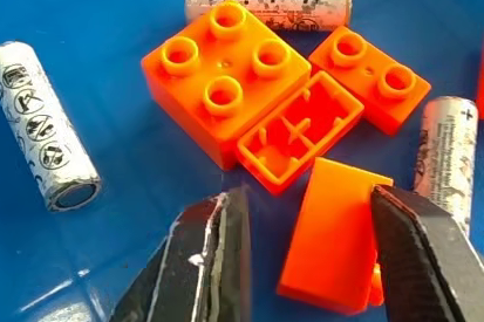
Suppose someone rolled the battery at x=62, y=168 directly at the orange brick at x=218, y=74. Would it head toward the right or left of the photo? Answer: Right.
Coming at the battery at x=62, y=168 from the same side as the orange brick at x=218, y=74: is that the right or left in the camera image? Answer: Right.
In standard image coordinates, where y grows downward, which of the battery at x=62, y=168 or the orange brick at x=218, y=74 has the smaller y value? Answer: The orange brick.
